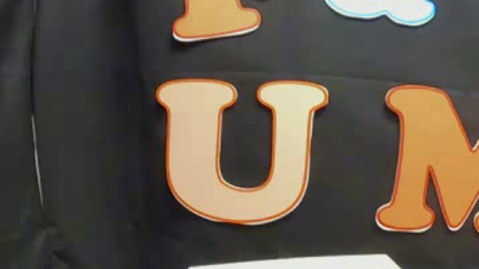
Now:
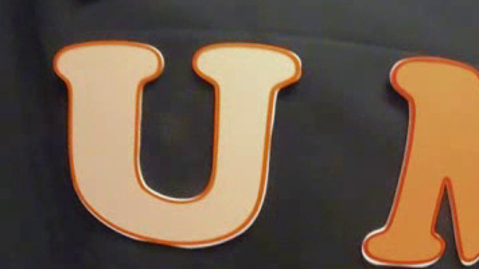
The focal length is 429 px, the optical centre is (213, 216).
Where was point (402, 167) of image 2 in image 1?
[398, 160]
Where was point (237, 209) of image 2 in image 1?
[287, 195]
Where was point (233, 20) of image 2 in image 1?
[282, 65]
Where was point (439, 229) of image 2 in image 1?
[429, 203]
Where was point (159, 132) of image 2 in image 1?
[233, 142]
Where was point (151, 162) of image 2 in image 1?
[227, 163]
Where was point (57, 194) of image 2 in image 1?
[149, 189]
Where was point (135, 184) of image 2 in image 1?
[215, 179]
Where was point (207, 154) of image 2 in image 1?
[267, 157]
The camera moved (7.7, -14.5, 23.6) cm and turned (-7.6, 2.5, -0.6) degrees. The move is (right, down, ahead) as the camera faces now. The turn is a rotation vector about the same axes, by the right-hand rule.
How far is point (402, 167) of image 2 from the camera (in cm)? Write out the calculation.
Same point in image 1: (398, 160)
Lens distortion: too large to triangulate
Estimated depth ≈ 51.0 cm
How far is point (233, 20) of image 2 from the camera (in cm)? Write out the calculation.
Same point in image 1: (282, 65)
Lens distortion: too large to triangulate
Estimated depth ≈ 49.6 cm
